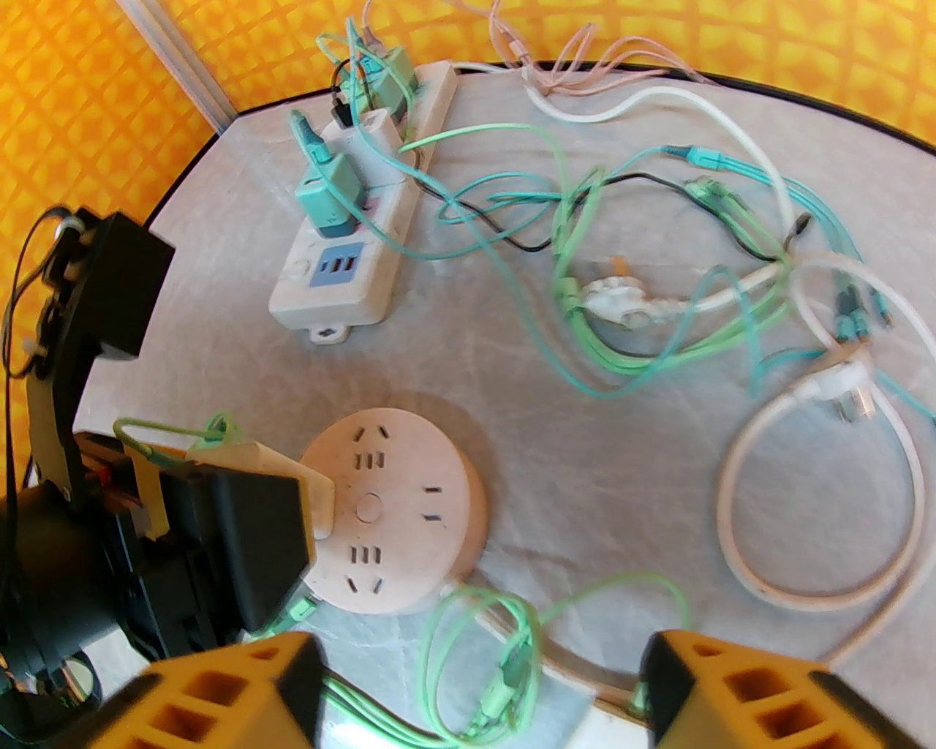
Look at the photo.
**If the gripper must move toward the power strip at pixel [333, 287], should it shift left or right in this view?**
Left

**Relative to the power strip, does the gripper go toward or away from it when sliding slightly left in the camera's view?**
Toward

